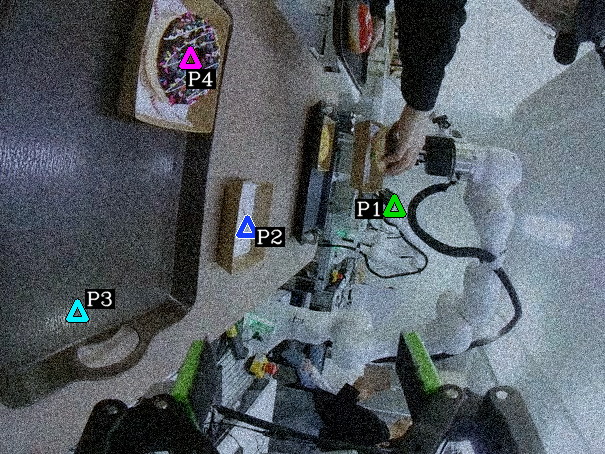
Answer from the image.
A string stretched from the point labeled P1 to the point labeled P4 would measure 264.4 cm.
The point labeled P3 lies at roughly 25.7 cm from the camera.
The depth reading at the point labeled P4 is 28.9 cm.
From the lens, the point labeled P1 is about 278.0 cm away.
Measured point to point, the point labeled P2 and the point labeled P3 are 37.7 cm apart.
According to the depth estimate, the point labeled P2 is 61.1 cm from the camera.
